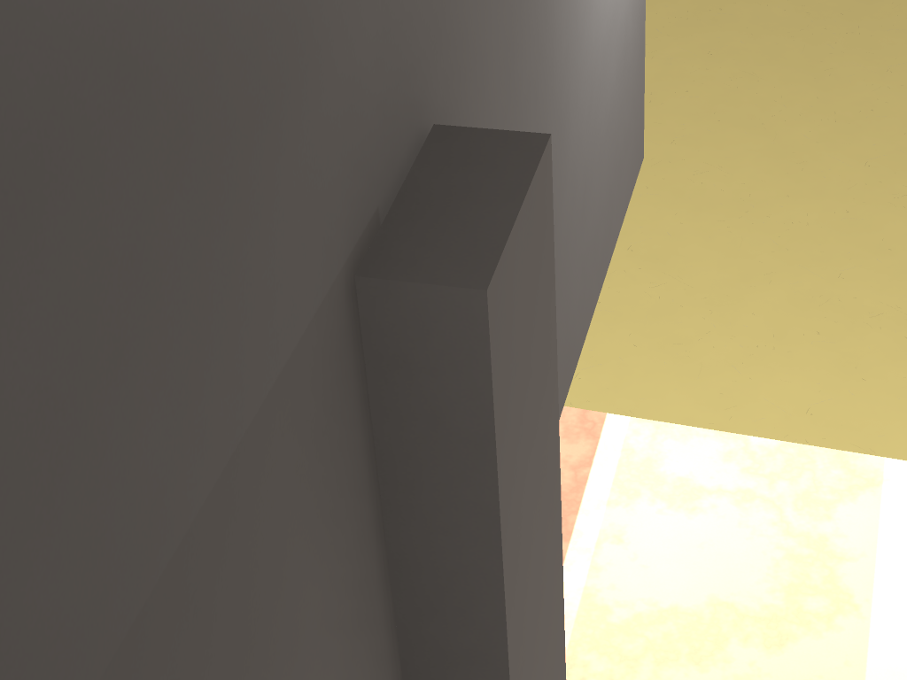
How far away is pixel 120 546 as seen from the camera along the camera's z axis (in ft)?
0.730

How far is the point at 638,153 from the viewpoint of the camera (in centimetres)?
65.1

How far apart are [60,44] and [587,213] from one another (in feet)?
1.223

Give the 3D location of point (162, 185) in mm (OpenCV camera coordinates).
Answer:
(-39, -21, 222)

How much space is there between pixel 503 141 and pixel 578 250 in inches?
8.15

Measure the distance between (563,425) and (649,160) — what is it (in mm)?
1594

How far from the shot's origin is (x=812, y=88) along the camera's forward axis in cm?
237.6

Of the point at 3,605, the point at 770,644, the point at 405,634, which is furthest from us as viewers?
the point at 770,644

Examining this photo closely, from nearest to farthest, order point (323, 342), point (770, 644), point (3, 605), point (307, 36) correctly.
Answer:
point (3, 605) < point (307, 36) < point (323, 342) < point (770, 644)

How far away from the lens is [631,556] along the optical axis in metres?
0.633

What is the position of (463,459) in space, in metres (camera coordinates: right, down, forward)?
(0.002, 0.024, 0.327)

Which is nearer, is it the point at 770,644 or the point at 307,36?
the point at 307,36

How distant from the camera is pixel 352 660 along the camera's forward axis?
0.338 metres

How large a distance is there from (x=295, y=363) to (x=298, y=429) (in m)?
0.013

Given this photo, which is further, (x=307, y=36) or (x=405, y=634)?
(x=405, y=634)

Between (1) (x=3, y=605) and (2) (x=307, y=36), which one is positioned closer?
(1) (x=3, y=605)

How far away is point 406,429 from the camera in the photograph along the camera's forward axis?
0.326 m

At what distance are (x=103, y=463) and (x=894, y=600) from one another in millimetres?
451

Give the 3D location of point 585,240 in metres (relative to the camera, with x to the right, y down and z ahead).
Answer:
(0.044, -0.033, 0.555)

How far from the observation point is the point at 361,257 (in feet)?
1.027

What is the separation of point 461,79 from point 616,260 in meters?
1.712

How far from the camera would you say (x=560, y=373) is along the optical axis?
53.6 centimetres

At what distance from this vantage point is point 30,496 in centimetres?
19.6
